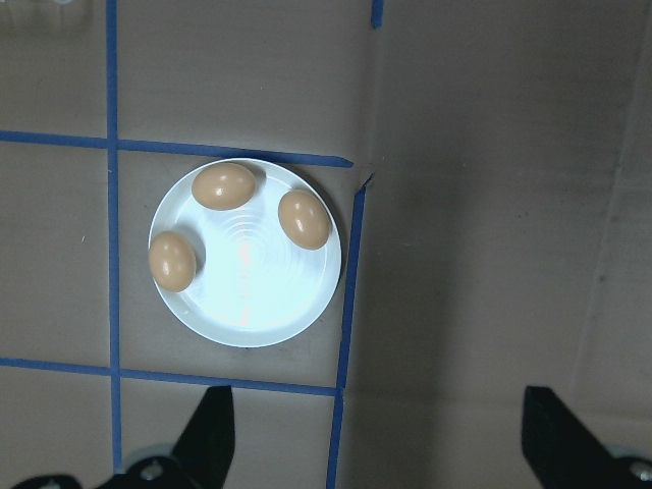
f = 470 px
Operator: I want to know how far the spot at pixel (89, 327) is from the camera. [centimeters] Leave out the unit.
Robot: 48.6
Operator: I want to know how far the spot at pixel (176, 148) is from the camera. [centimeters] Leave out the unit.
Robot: 44.3
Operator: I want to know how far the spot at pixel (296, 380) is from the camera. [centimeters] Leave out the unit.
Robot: 48.7
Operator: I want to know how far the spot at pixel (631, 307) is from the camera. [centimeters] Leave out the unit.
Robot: 45.5
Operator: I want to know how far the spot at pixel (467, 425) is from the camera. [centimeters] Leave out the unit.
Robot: 48.9
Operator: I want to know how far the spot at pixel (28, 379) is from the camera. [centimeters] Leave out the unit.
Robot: 50.1
